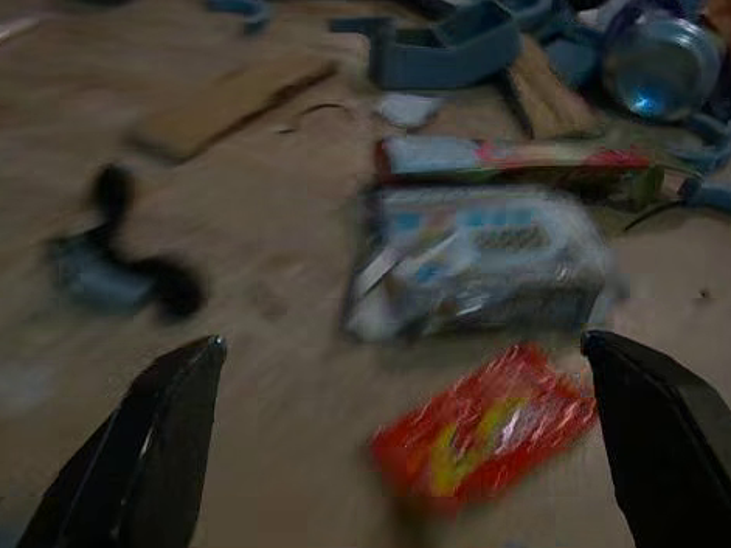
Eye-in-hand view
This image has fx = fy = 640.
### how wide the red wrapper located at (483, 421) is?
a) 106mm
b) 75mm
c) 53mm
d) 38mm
d)

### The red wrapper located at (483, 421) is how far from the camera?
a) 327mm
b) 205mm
b)

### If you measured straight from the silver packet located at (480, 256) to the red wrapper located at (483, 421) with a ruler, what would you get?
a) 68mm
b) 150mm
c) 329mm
a)

